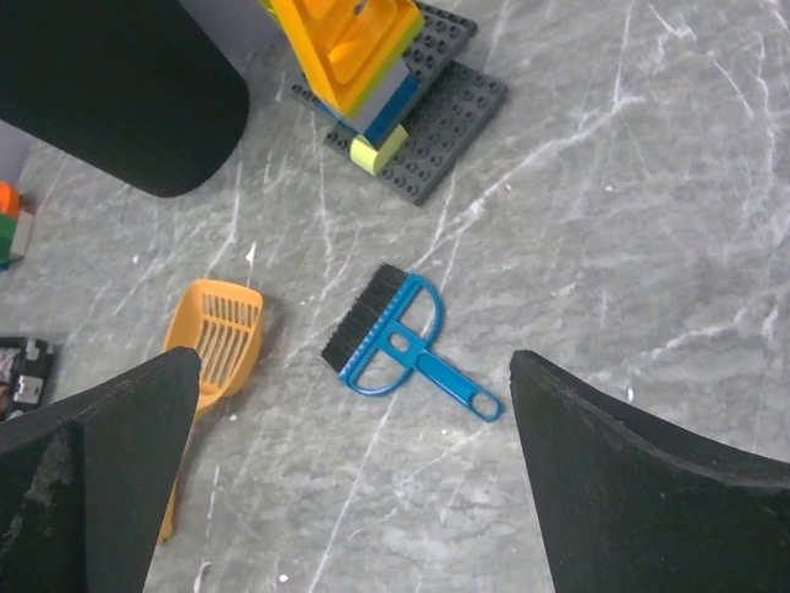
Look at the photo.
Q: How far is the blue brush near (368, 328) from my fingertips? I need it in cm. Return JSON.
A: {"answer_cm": 30.1}
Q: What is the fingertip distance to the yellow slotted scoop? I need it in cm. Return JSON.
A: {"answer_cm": 40.5}
